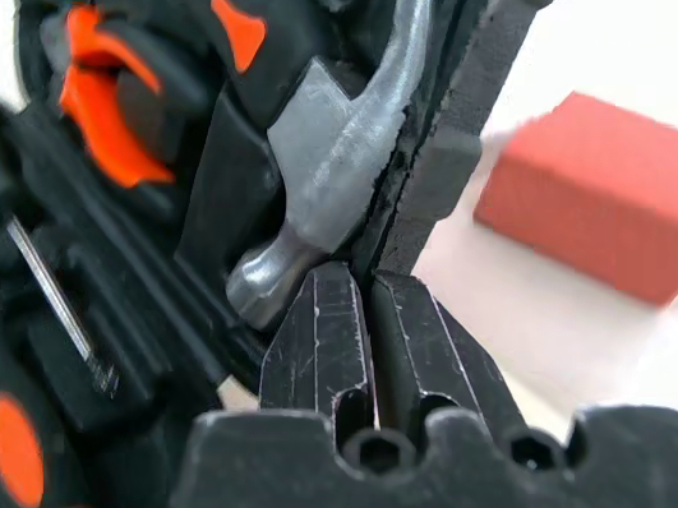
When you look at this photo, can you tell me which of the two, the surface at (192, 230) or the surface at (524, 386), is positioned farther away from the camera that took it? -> In terms of distance to the camera, between the surface at (192, 230) and the surface at (524, 386) the larger belongs to the surface at (524, 386).
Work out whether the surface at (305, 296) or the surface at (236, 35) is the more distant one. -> In this photo, of the surface at (305, 296) and the surface at (236, 35), the more distant one is the surface at (236, 35).
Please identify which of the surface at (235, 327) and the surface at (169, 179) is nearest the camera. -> Looking at the surface at (235, 327) and the surface at (169, 179), what sits nearer the lens is the surface at (235, 327).
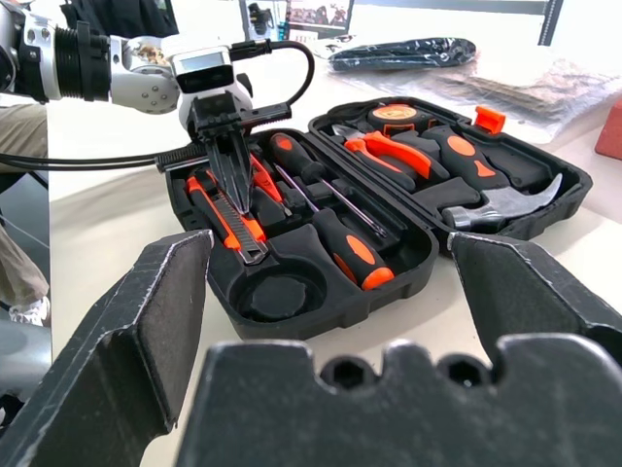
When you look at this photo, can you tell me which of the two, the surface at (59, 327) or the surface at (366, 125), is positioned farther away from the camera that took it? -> In terms of distance to the camera, between the surface at (59, 327) and the surface at (366, 125) the larger belongs to the surface at (366, 125).
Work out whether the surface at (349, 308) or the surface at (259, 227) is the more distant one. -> In this photo, of the surface at (349, 308) and the surface at (259, 227), the more distant one is the surface at (259, 227).
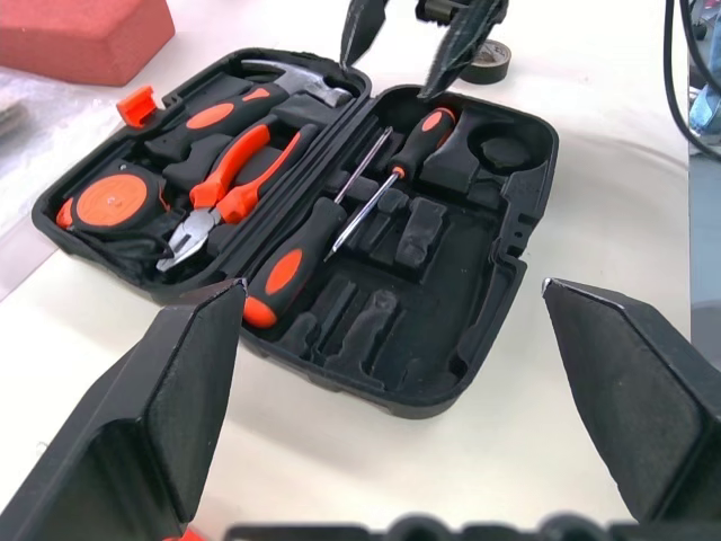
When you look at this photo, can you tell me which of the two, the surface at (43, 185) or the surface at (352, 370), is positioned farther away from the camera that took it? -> In terms of distance to the camera, between the surface at (43, 185) and the surface at (352, 370) the larger belongs to the surface at (43, 185).
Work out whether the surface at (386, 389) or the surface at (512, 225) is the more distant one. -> In this photo, of the surface at (386, 389) and the surface at (512, 225), the more distant one is the surface at (512, 225).
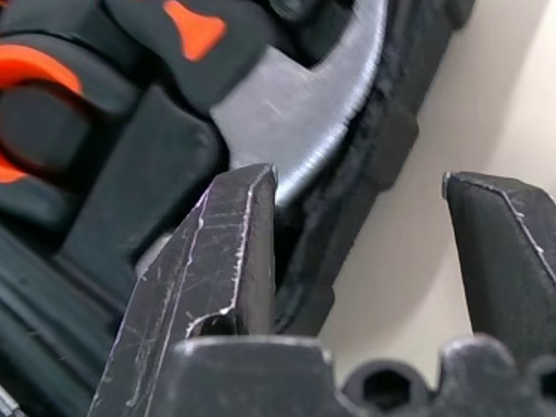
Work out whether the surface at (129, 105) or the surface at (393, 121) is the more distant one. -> In this photo, of the surface at (129, 105) and the surface at (393, 121), the more distant one is the surface at (129, 105).
